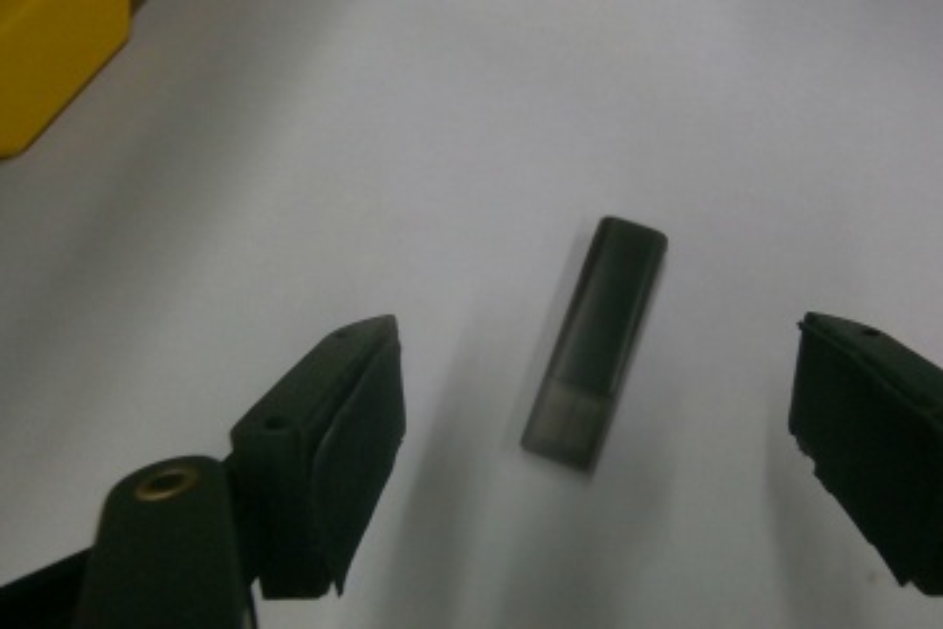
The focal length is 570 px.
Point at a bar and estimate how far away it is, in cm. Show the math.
Location: (595, 344)
Endpoints: (555, 460), (637, 225)
Apparent size = √((637 - 555)² + (460 - 225)²) = 249 px
Physical size ≈ 6.1 cm
Distance from the camera = focal length × physical size / apparent size = 570 × 6.1 / 249 = 14.0 cm
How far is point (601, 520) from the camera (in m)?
0.123
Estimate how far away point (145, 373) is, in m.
0.130
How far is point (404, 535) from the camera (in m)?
0.119
